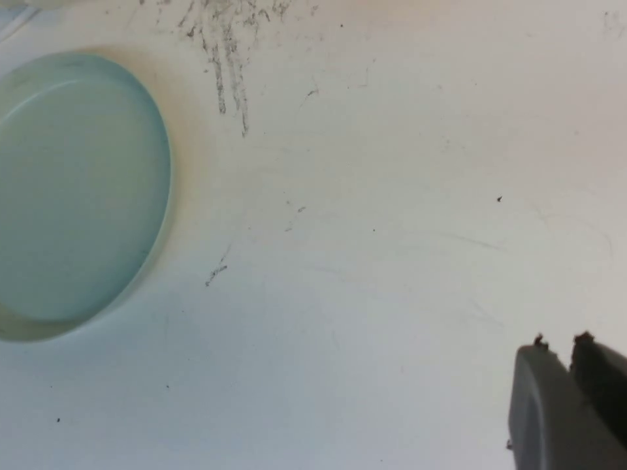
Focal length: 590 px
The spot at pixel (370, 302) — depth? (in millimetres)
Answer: Around 312 millimetres
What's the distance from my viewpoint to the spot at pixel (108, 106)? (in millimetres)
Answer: Around 394 millimetres
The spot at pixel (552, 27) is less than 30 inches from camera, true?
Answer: Yes
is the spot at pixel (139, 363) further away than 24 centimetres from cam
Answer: Yes
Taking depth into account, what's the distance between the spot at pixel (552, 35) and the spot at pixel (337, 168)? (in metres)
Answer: Around 0.13 metres
